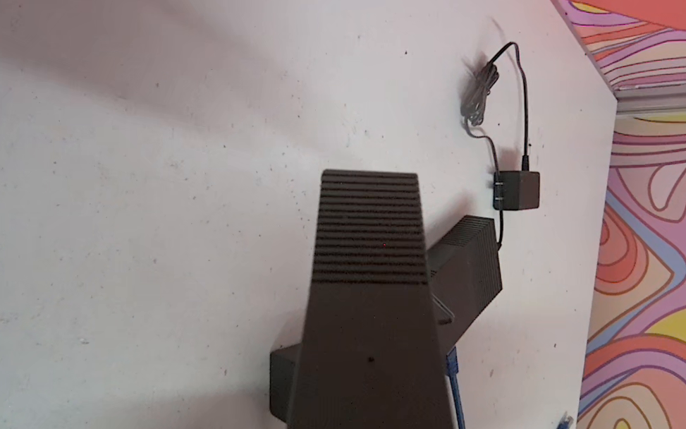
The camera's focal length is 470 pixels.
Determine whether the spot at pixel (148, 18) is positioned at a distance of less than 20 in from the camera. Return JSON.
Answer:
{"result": true}
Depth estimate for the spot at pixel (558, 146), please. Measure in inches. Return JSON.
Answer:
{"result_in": 21.8}
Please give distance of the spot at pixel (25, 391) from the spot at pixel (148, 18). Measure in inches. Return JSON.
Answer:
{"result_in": 5.8}
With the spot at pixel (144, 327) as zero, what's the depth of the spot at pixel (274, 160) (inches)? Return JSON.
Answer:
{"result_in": 1.8}
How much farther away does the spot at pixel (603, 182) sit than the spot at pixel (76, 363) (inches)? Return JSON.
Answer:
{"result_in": 19.7}
